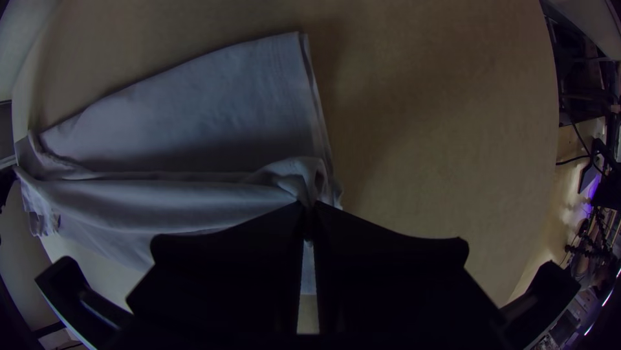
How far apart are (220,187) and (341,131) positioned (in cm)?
8.4

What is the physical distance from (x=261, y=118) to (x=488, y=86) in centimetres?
17.8

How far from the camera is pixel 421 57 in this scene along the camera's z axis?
132 millimetres

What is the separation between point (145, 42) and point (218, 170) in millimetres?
125

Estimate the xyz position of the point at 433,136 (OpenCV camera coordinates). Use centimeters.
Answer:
(8.9, -0.8, 14.2)

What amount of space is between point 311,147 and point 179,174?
0.094m

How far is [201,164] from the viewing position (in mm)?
135

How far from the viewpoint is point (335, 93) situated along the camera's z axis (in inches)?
5.43

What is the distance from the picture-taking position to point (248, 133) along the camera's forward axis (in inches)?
5.15

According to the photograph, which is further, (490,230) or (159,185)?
(490,230)

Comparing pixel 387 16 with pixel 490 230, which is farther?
pixel 490 230

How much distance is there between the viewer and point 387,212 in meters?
0.154

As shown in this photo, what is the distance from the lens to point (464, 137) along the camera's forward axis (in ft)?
0.466

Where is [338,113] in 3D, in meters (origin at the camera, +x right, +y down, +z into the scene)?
(0.019, -0.022, 0.141)

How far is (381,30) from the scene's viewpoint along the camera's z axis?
12.9 cm

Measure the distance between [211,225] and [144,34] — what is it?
0.161 meters

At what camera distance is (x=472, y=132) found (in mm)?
141

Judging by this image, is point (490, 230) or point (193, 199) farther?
point (490, 230)

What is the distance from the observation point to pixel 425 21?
126 mm

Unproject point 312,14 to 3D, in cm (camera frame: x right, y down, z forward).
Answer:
(0.2, -8.8, 12.8)

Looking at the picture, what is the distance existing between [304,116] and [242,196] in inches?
2.33
